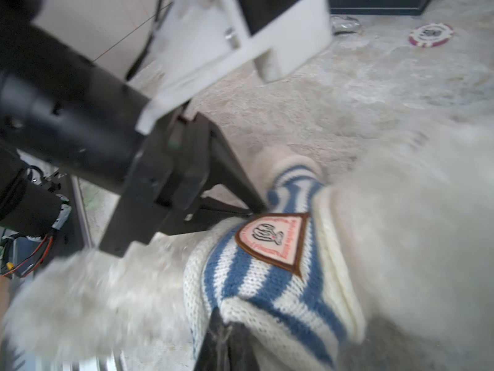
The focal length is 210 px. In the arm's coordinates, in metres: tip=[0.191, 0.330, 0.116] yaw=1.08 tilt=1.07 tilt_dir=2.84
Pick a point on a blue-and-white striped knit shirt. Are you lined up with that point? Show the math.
Blue-and-white striped knit shirt: at (260, 295)
Going straight down, the gripper lands at: (258, 329)
Offset right in the picture: about 0.020 m
Offset up in the picture: about 0.007 m
Picture right, in the arm's axes = (cos(yaw), sin(yaw)) = (cos(1.08), sin(1.08)) = (0.471, 0.882)
Picture up, in the arm's axes = (-sin(yaw), cos(yaw)) = (-0.882, 0.471)
Move = offset right * picture right + offset up * picture up = 0.020 * (0.471, 0.882) + 0.007 * (-0.882, 0.471) = (0.003, 0.021) m
Target = tip + move = (0.191, 0.330) + (0.003, 0.021) = (0.194, 0.351) m
Distance to move = sqrt(0.003^2 + 0.021^2) = 0.021 m
Lined up (within 0.02 m)? 0.021 >= 0.02, so no
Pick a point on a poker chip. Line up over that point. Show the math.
Poker chip: at (430, 35)
Going straight down, the gripper lands at: (258, 329)
Offset right in the picture: about 0.241 m
Offset up in the picture: about 0.283 m
Picture right, in the arm's axes = (cos(yaw), sin(yaw)) = (cos(1.08), sin(1.08)) = (0.471, 0.882)
Picture up, in the arm's axes = (-sin(yaw), cos(yaw)) = (-0.882, 0.471)
Move = offset right * picture right + offset up * picture up = 0.241 * (0.471, 0.882) + 0.283 * (-0.882, 0.471) = (-0.136, 0.346) m
Target = tip + move = (0.191, 0.330) + (-0.136, 0.346) = (0.055, 0.676) m
Distance to move = sqrt((-0.136)^2 + 0.346^2) = 0.372 m
Lined up before the move (within 0.02 m)? 0.372 >= 0.02, so no
